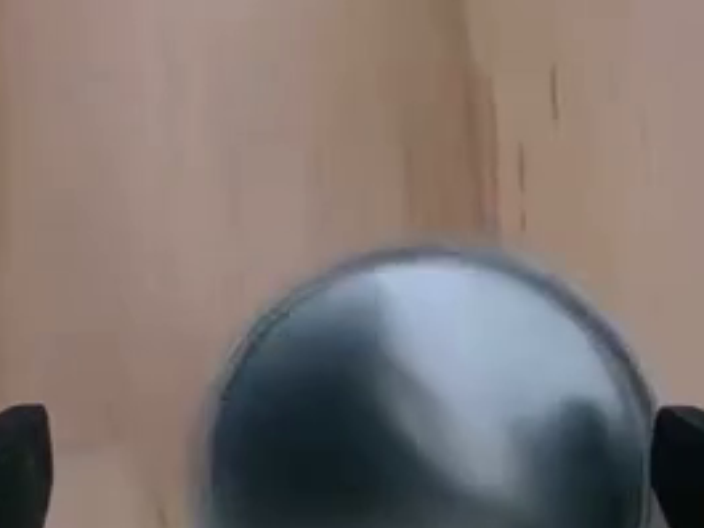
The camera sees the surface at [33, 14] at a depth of 227 mm.
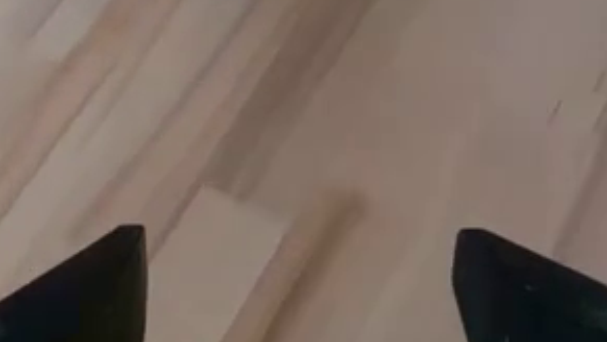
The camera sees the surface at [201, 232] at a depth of 283 mm.
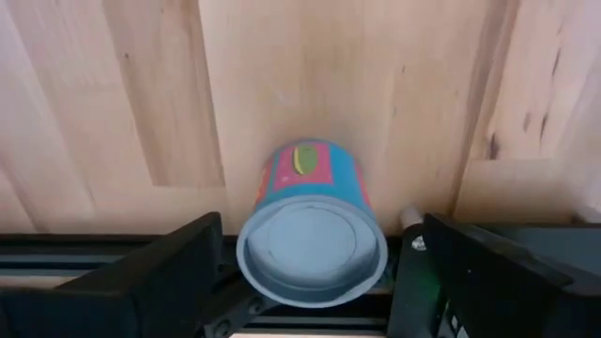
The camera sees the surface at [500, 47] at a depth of 144 mm.
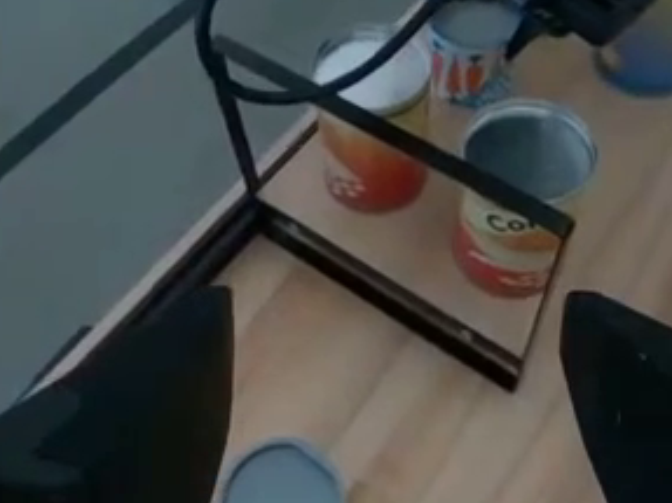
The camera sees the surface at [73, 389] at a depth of 74 mm.
